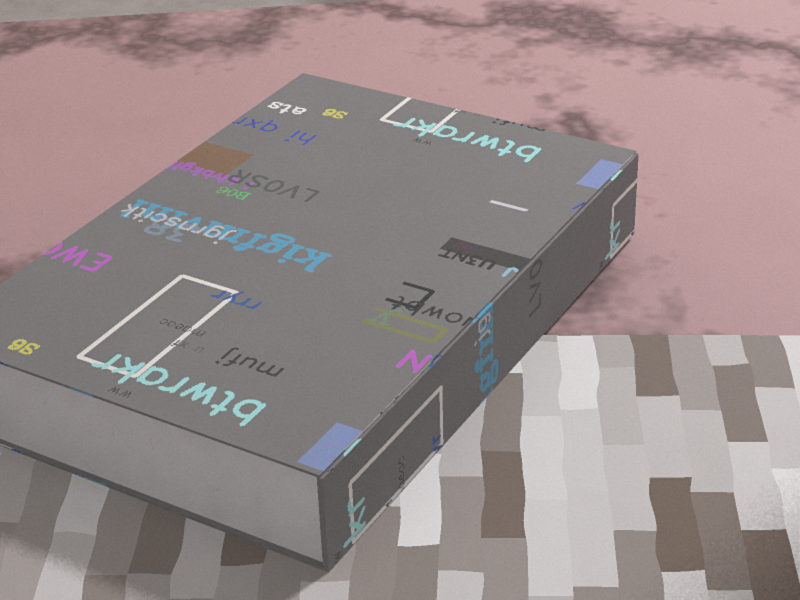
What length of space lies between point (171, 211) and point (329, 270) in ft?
0.235

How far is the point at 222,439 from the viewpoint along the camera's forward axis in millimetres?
485

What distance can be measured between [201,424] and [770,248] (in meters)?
0.253

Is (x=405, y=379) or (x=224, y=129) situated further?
(x=224, y=129)

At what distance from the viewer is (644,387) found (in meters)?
0.561

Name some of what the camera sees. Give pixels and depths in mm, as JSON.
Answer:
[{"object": "book", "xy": [304, 308], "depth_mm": 542}]

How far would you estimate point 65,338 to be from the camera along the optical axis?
0.532 metres

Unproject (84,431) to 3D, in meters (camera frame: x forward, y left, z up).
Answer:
(0.520, 0.097, -0.041)

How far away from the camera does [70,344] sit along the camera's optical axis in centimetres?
52.9

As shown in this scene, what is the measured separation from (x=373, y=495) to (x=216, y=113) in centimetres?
29.2

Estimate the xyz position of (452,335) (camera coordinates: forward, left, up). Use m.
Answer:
(0.527, -0.016, -0.011)

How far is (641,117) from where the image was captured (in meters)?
0.733

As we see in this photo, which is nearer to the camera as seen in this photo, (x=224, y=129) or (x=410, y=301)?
(x=410, y=301)

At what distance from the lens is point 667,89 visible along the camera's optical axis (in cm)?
75.5

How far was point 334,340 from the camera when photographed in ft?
1.727

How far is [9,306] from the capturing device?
1.799ft

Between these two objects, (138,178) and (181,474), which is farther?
(138,178)

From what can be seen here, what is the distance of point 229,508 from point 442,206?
0.149m
